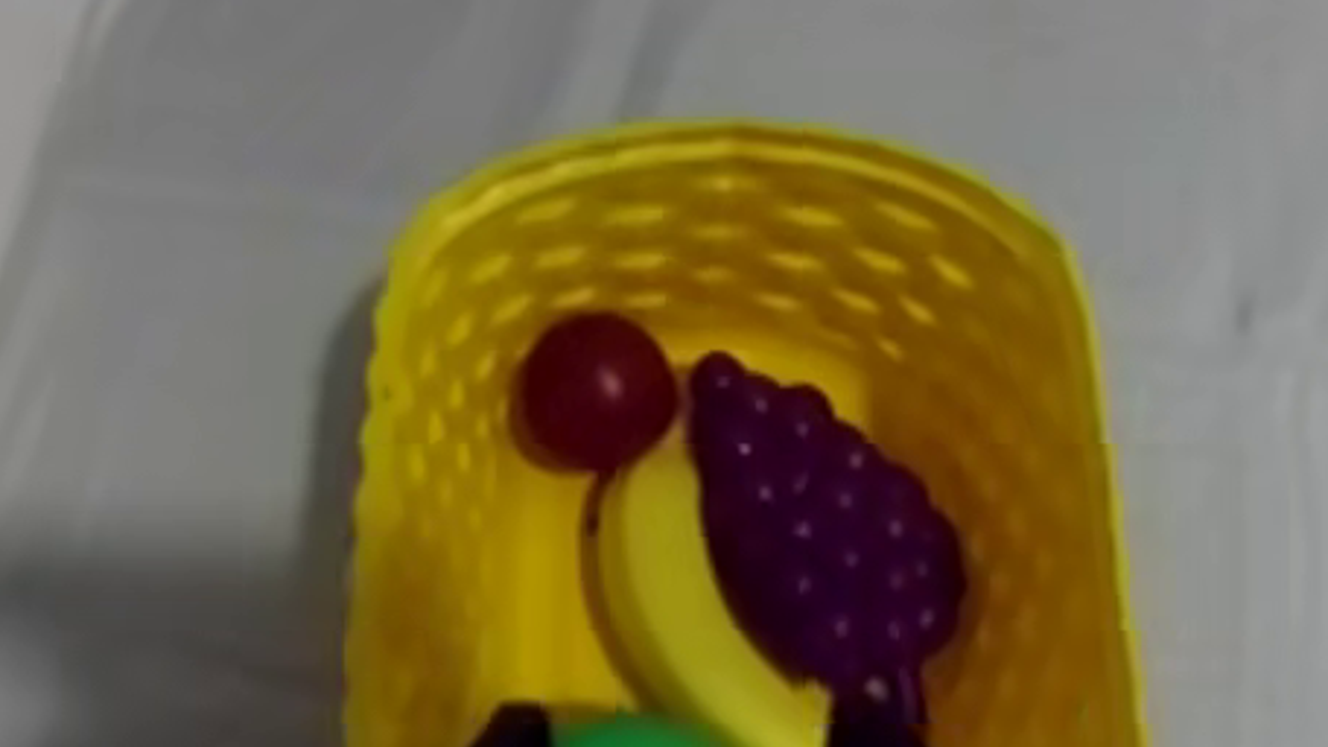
A graduated filter darkens the photo progressively toward its bottom edge. Which of the small red fruit at (596, 386) or the banana at (669, 614) gets darkened more?
the banana
Pushing a blind up over this picture from the bottom, which disappears first: the banana at (669, 614) or the small red fruit at (596, 386)?
the banana
